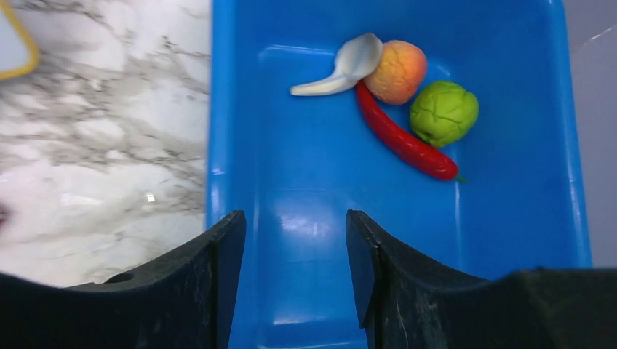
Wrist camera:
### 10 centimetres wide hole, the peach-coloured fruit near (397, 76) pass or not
Yes.

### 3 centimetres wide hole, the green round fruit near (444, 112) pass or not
No.

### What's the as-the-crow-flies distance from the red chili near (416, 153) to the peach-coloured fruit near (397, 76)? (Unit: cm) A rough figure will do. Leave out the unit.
8

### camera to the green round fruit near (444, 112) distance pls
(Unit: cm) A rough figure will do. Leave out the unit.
32

